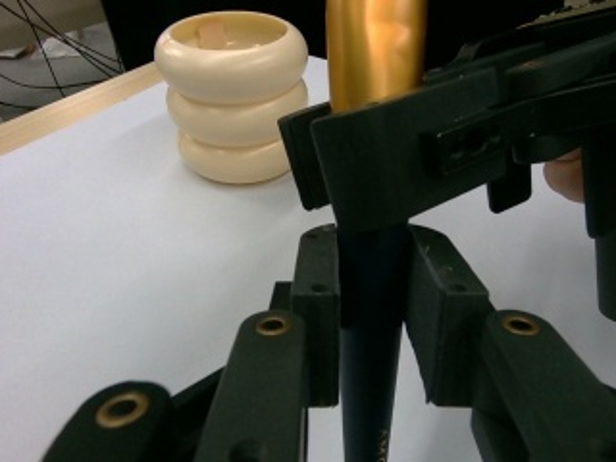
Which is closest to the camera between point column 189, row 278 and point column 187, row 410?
Point column 187, row 410 is the nearer one.
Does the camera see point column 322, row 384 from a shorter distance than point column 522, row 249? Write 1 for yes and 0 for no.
1
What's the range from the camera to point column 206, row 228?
Depth: 30.0 cm.
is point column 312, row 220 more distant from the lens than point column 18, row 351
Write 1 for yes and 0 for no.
1
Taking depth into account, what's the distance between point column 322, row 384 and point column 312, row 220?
Straight line: 22.5 cm.
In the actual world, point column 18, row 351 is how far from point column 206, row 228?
12.7 cm or so.
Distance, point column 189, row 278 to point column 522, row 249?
Close to 21.2 cm.
